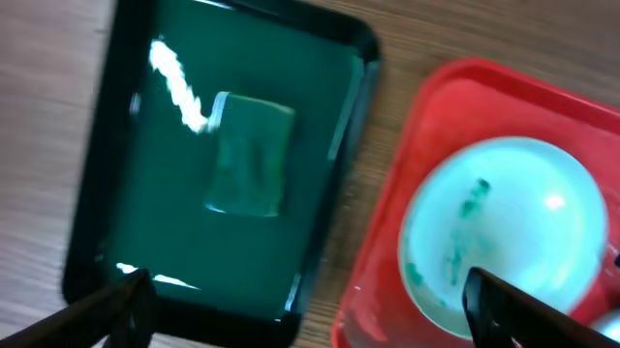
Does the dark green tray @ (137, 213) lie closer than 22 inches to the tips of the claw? yep
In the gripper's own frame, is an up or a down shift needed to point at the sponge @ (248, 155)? down
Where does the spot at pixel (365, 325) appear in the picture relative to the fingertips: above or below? below
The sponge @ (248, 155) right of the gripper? nope
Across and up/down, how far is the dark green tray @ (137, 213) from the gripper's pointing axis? 5.9 inches to the left / 3.0 inches down
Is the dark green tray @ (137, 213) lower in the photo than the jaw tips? nope
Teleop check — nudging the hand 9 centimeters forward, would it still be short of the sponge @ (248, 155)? yep
